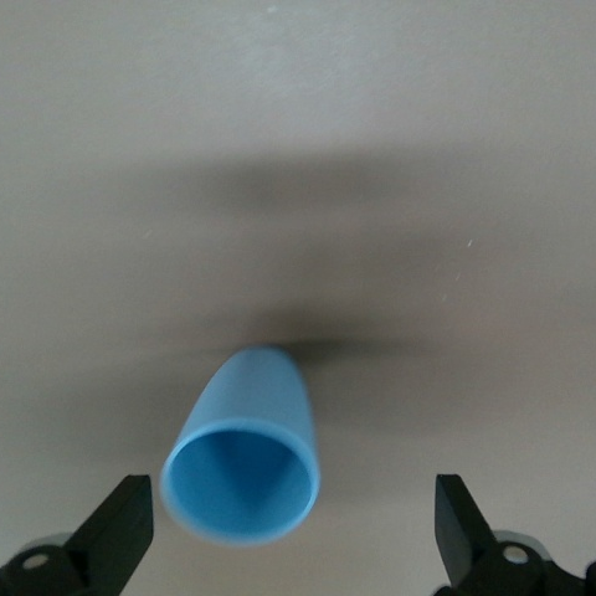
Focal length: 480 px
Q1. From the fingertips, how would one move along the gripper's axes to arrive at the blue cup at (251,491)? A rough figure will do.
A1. 3 cm to the left, 6 cm down and 12 cm forward to get there.

